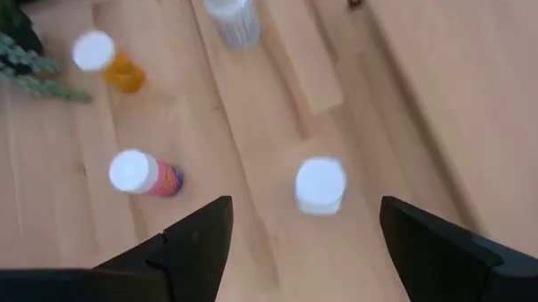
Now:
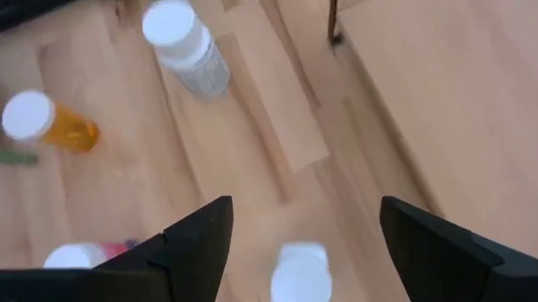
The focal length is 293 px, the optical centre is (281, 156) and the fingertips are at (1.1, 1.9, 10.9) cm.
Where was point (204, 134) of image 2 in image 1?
[237, 80]
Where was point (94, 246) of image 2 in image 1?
[150, 157]
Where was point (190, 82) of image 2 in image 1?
[228, 32]
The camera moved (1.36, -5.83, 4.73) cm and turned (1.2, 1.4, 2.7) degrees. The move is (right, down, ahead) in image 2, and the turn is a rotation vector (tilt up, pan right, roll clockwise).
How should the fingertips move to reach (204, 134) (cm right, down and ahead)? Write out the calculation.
In image 1: (237, 80)
Lens distortion: small
With the camera's turn undone = (237, 80) rotated by (-1.2, -1.4, -2.7) degrees = (227, 89)
Shift in y = 89 - 134 = -45 px
Pixels from centre = 89 - 156 = -67 px
Depth = (focal length * move down - pixels from centre * move ahead) / shift = (293 * (-5.83) - (-67) * 4.73) / (-45) = (-1708.19 - (-316.91)) / (-45) = -1391.28 / (-45) = 30.9 cm
Right of the camera = (x - centre x) * depth / focal length = (204 - 281) * 30.9 / 293 = -8.1 cm
Down from the camera = (y - centre y) * depth / focal length = (134 - 156) * 30.9 / 293 = -2.3 cm
From the fingertips = (right, down, depth) - fingertips = (-8.1, -2.3, 30.9) - (1.1, 1.9, 10.9) = (-9.2, -4.2, 20.0) cm
Between the fingers? no
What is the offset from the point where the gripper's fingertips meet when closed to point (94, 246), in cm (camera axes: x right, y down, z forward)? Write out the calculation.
In image 1: (150, 157)
Lens distortion: small
With the camera's turn undone = (150, 157) rotated by (-1.2, -1.4, -2.7) degrees = (142, 170)
Shift in y = 170 - 246 = -76 px
Pixels from centre = 170 - 156 = 14 px
Depth = (focal length * move down - pixels from centre * move ahead) / shift = (293 * (-5.83) - 14 * 4.73) / (-76) = (-1708.19 - 66.22) / (-76) = -1774.41 / (-76) = 23.3 cm
Right of the camera ~ -15.1 cm
Down from the camera ~ 7.2 cm
From the fingertips = (right, down, depth) - fingertips = (-15.1, 7.2, 23.3) - (1.1, 1.9, 10.9) = (-16.2, 5.3, 12.4) cm
Between the fingers? no
